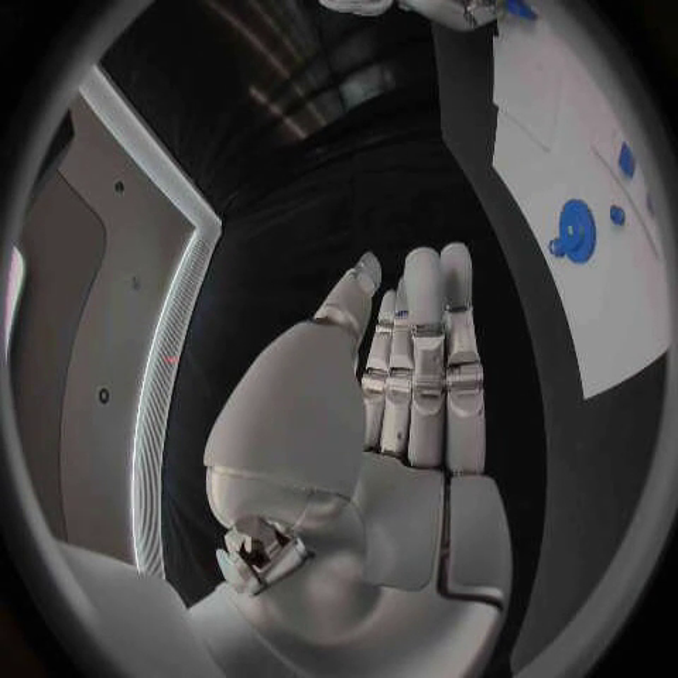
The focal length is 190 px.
Depth of pixel (270, 177) from the viewer in mm? A rough figure will do.

1187

Given pixel (413, 139) and pixel (242, 191), return the one closer to the camera.

pixel (413, 139)

Depth to pixel (192, 301), please. (in mm) A rough figure will do.

1209

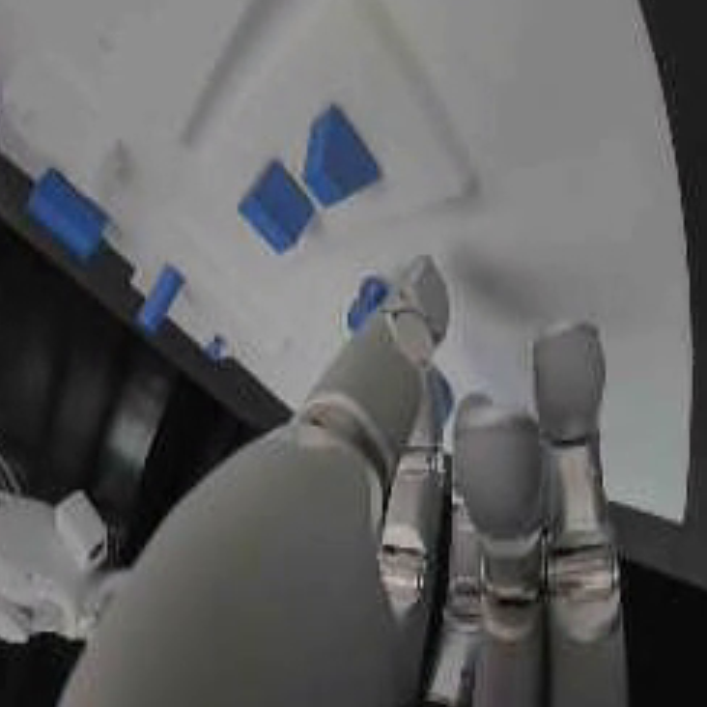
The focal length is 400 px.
Depth of pixel (427, 88) from the viewer in mm? A rough figure will do.

93

Given pixel (517, 340) and pixel (540, 201), return the one closer to the camera.

pixel (540, 201)

Depth to pixel (354, 126), please. (in mm) A rough figure will do.

106

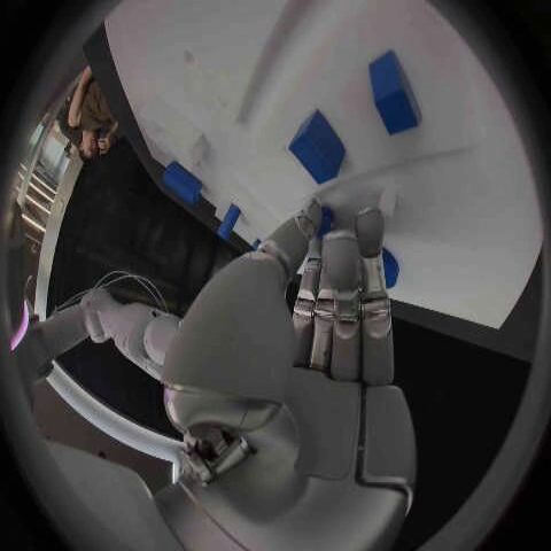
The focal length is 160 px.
Depth of pixel (181, 122) from the viewer in mm? A rough figure will do.

94

Given pixel (184, 276) and pixel (261, 234), return the one closer to the camera.

pixel (261, 234)

Depth to pixel (222, 162), please. (in mm) A rough figure will do.

132

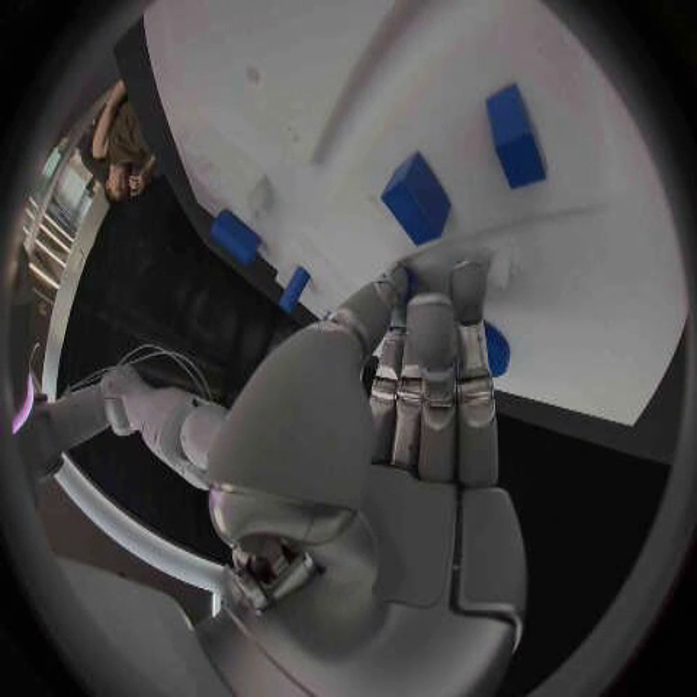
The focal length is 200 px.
Depth of pixel (341, 259) from the viewer in mm? A rough figure will do.

148

Given pixel (500, 366) and pixel (317, 259), return the one closer to the camera.

pixel (500, 366)

Depth to pixel (450, 439), please. (in mm) A rough figure will do.

76

